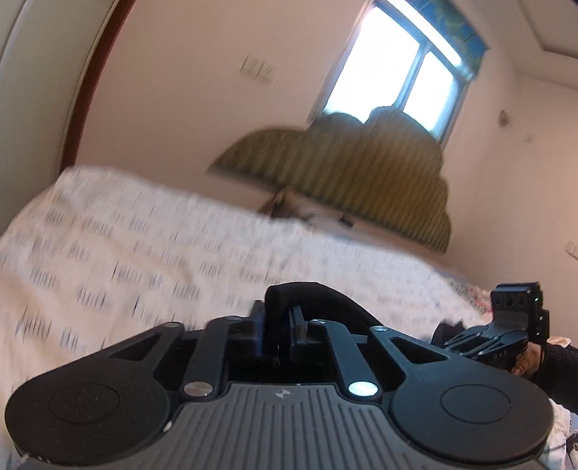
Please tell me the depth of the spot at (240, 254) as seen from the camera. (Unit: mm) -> 466
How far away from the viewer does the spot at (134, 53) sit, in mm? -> 1003
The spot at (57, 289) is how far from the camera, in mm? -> 195
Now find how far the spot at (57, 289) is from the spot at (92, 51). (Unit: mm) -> 1274
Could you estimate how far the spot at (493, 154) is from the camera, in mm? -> 2036
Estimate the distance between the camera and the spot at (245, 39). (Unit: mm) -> 1162
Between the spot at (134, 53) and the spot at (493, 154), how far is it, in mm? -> 2831
